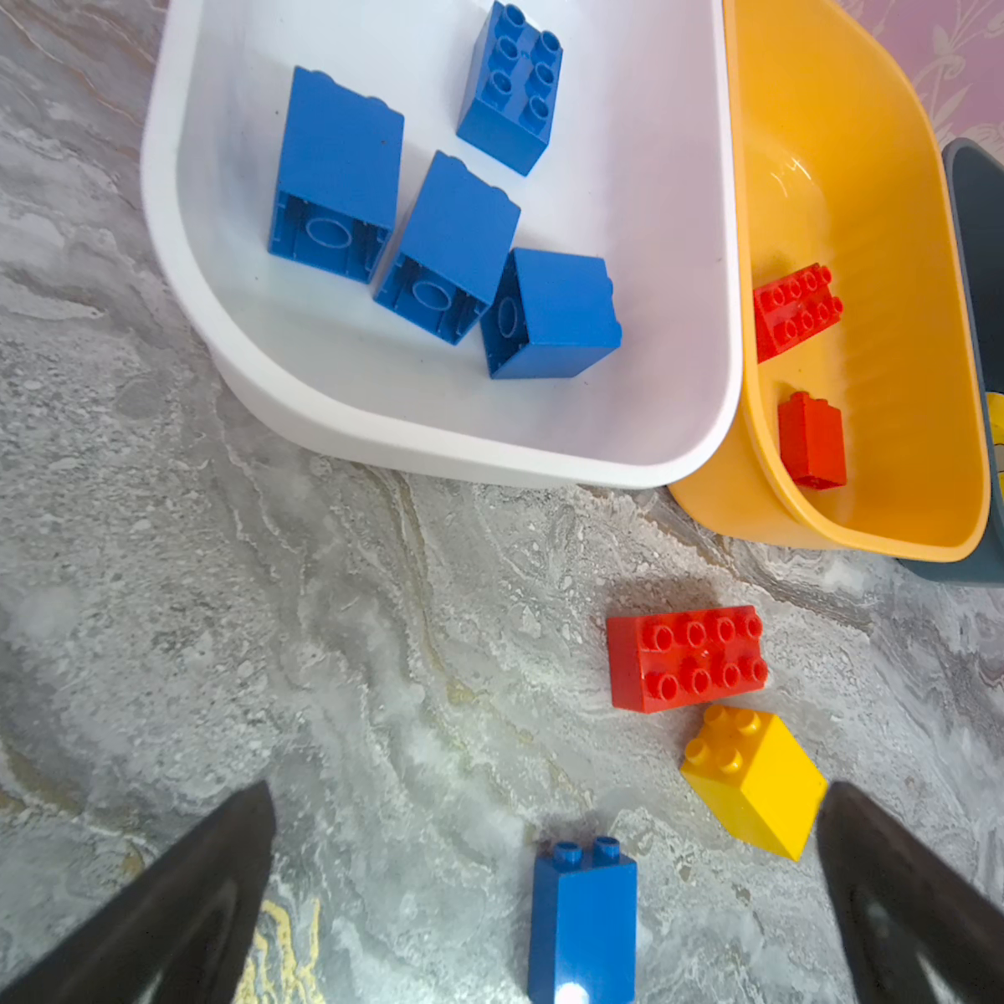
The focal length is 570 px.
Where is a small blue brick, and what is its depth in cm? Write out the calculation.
Pixel: (582, 911)
Endpoints: (531, 919), (635, 921)
Apparent span = √((635 - 531)² + (921 - 919)²) = 104 px
Actual span ≈ 3.5 cm
Distance from the camera = focal length · actual span / apparent span = 570 · 3.5 / 104 = 19.2 cm
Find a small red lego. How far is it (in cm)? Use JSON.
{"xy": [683, 660], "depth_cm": 21.3}
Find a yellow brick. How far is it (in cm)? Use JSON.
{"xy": [750, 768], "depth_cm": 20.3}
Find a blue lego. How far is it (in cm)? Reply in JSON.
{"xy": [343, 130], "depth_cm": 16.2}
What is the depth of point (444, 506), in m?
0.20
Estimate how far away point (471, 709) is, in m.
0.19
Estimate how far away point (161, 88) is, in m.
0.11
